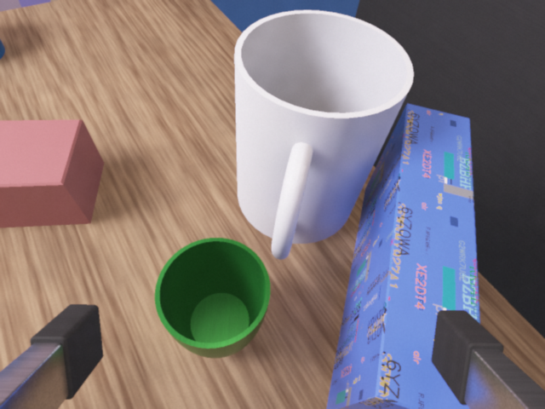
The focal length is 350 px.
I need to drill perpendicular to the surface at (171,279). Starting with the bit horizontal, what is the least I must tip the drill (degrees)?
2 deg
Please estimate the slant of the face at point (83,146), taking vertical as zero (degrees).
0 deg
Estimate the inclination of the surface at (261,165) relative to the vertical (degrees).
0 deg
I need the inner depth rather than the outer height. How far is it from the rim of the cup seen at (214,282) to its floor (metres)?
0.05 metres
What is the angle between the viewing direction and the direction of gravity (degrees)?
34 deg
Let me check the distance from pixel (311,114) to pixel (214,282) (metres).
0.11 metres
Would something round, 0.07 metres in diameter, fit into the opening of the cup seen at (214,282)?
no
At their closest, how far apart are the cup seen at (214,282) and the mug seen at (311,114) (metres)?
0.01 metres
